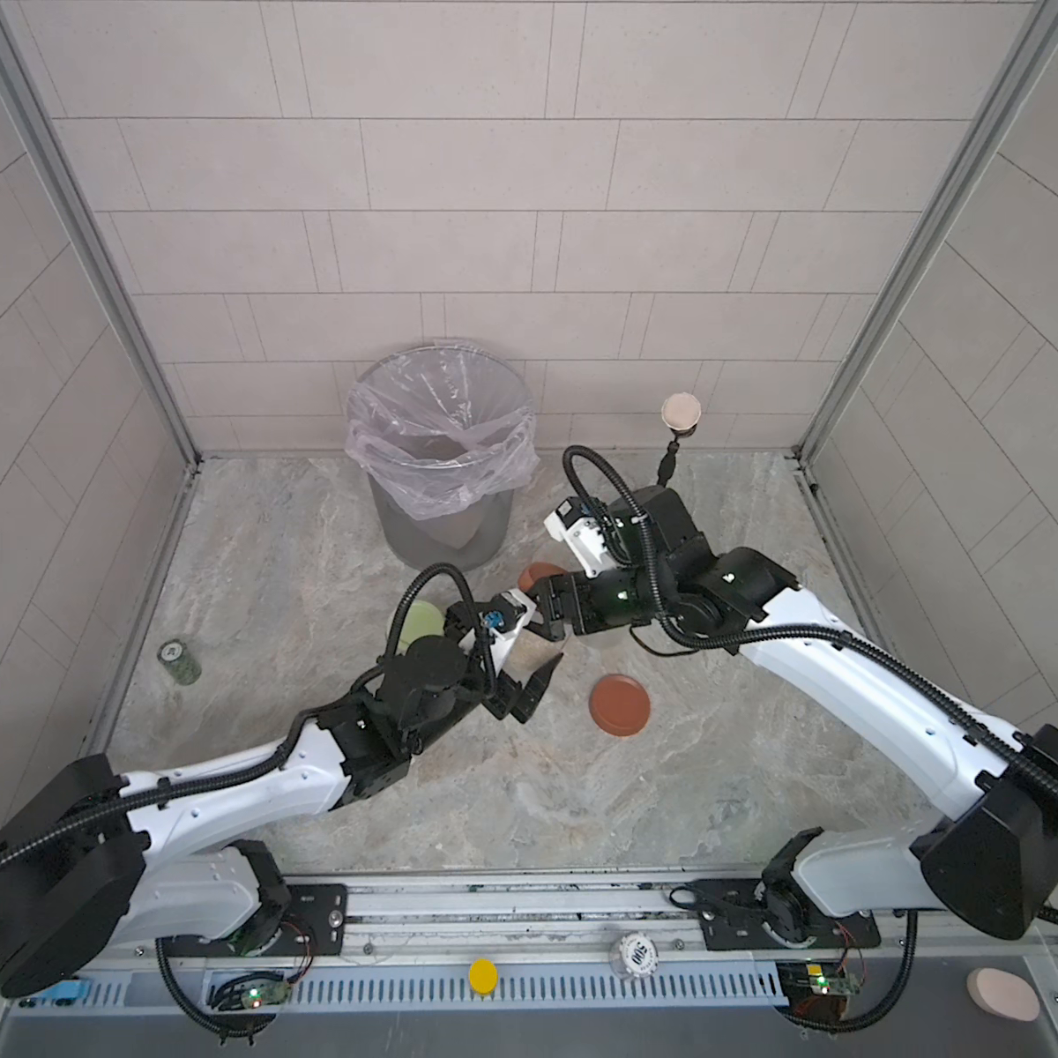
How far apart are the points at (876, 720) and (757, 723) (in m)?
0.461
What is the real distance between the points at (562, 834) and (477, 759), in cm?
13.9
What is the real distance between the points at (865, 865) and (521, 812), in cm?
39.1
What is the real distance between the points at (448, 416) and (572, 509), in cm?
37.5
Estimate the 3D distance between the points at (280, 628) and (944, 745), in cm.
82.4
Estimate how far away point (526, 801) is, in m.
0.830
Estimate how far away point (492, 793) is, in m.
0.837
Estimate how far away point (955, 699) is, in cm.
45.4
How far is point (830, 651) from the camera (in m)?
0.490
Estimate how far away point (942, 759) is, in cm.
42.8
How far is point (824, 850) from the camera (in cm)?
62.5
